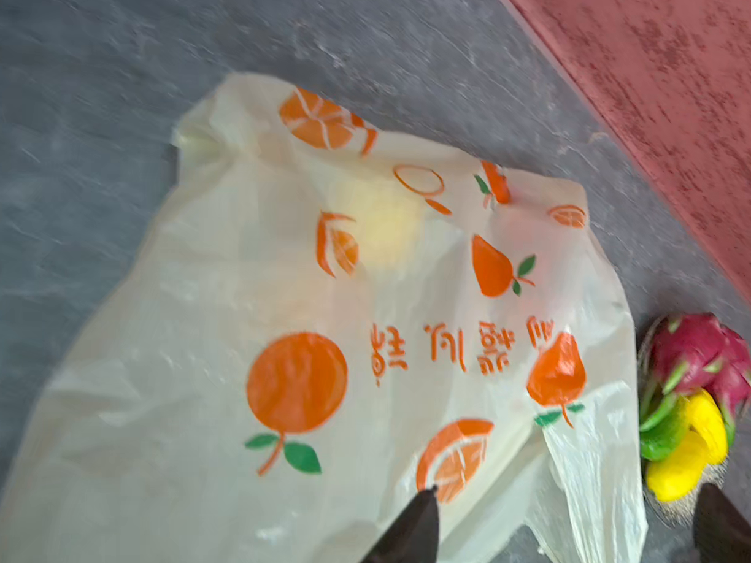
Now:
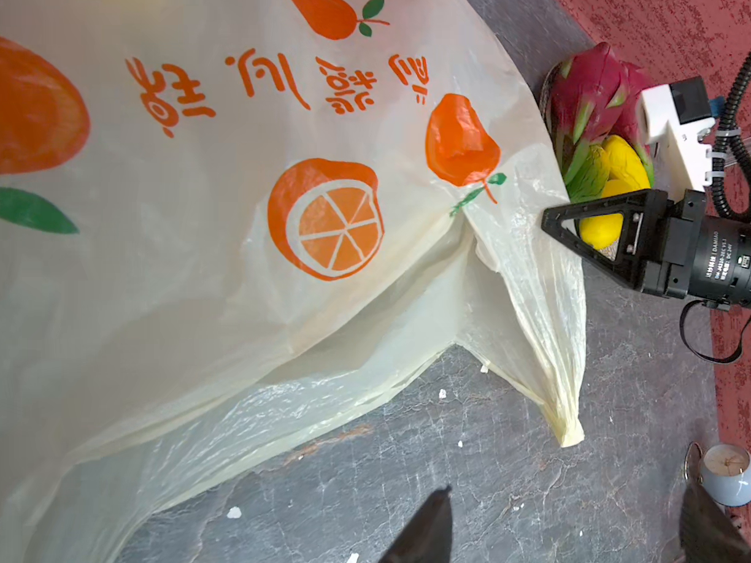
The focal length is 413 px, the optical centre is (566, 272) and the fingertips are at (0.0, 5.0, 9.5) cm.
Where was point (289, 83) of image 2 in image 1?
[459, 355]
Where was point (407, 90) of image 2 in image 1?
[534, 351]
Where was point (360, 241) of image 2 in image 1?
[467, 475]
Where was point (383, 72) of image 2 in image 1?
[521, 332]
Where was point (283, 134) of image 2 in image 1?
[446, 396]
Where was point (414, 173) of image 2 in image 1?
[516, 403]
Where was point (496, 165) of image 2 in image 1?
[579, 393]
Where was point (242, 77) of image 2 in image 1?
[431, 344]
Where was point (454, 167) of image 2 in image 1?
[544, 386]
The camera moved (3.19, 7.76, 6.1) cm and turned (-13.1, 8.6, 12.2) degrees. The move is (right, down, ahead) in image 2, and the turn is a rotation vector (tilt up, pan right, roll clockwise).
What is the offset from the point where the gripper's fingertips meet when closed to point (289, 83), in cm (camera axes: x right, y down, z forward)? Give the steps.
In image 1: (459, 355)
Lens distortion: small, but non-square pixels can throw off triangulation
Estimated depth ≈ 17.9 cm
Right of the camera ≈ -12.0 cm
Down from the camera ≈ -7.7 cm
Offset = (right, down, depth) - fingertips = (-12.0, -7.7, 17.9) - (0.0, 5.0, 9.5) = (-12.0, -12.7, 8.4) cm
Would the fingertips close on that exact spot? no
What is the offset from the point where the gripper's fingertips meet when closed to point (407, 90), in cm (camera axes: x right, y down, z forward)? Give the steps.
In image 1: (534, 351)
Lens distortion: small, but non-square pixels can throw off triangulation
Estimated depth ≈ 22.1 cm
Right of the camera ≈ -8.5 cm
Down from the camera ≈ -9.1 cm
Offset = (right, down, depth) - fingertips = (-8.5, -9.1, 22.1) - (0.0, 5.0, 9.5) = (-8.5, -14.1, 12.6) cm
Would the fingertips close on that exact spot? no
